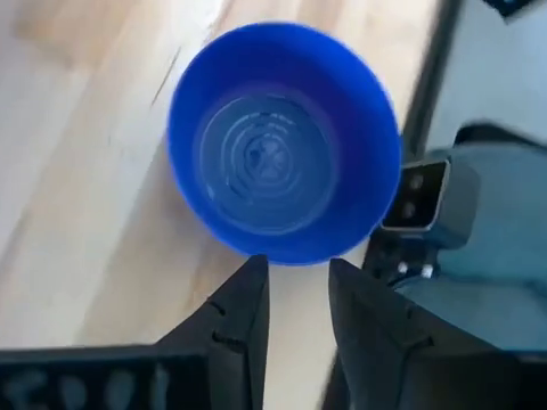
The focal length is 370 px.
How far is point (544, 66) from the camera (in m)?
0.602
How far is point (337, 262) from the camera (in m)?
0.102
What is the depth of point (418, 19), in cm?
26.6
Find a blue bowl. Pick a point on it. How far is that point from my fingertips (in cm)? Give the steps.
Where the fingertips would meet: pixel (304, 272), depth ≈ 11.0 cm
Blue bowl: pixel (285, 140), depth ≈ 22.1 cm
Forward = object depth − fingertip depth = 22.1 − 11.0 = 11.1 cm
Right of the fingertips ≈ -0.1 cm
Down from the fingertips ≈ -6.0 cm
Total distance = √(forward² + right² + down²) = √(11.1² + (-0.1)² + (-6.0)²) = 12.6 cm
